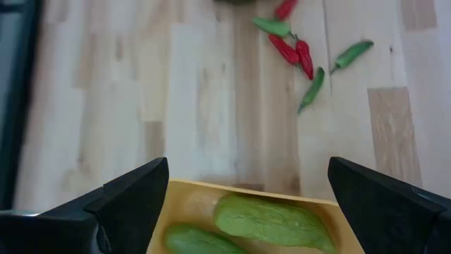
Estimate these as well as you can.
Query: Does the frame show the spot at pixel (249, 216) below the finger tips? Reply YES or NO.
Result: YES
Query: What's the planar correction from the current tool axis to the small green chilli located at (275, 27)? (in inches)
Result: right 2.1 / up 3.1
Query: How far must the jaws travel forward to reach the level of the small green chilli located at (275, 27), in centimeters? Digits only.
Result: 23.6
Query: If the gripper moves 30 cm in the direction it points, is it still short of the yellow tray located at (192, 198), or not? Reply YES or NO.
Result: NO
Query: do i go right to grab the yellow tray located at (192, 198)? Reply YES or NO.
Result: NO
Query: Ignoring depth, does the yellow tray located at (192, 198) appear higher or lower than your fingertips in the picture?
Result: lower
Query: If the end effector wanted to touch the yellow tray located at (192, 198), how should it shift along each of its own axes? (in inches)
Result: left 2.2 / down 4.9 / forward 5.6
